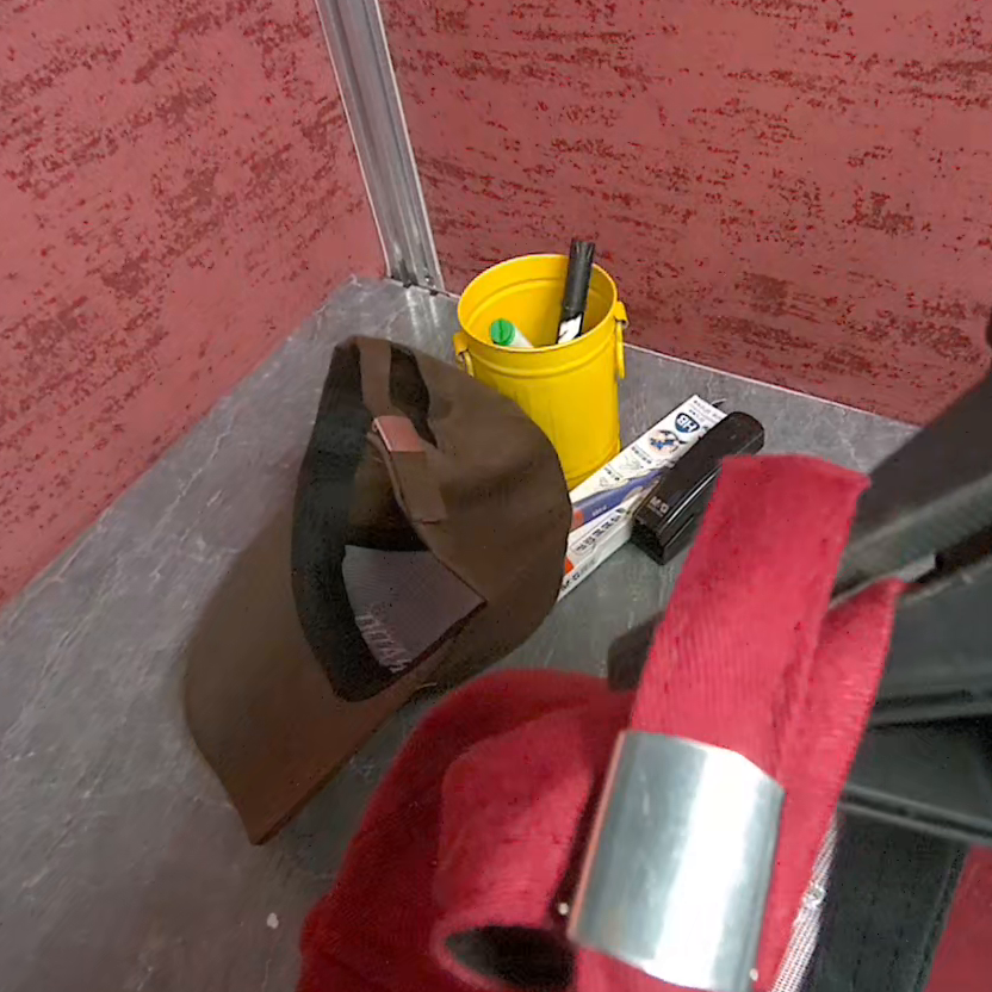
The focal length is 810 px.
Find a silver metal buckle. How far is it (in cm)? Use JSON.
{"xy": [677, 875], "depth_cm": 7.6}
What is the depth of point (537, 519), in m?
0.429
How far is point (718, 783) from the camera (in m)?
0.081
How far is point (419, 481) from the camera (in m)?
0.365
